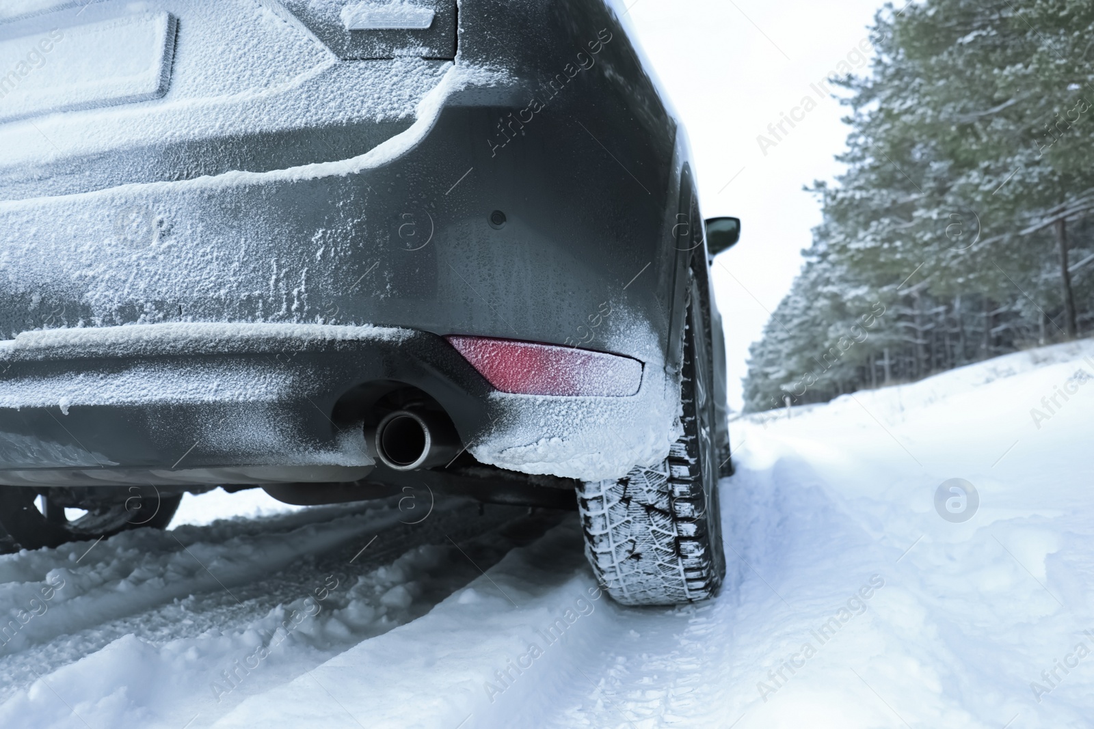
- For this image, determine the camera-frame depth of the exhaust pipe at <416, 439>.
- 116.7 centimeters
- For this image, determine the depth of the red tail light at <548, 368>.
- 109.0 centimeters
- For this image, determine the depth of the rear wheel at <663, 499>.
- 140.3 centimeters
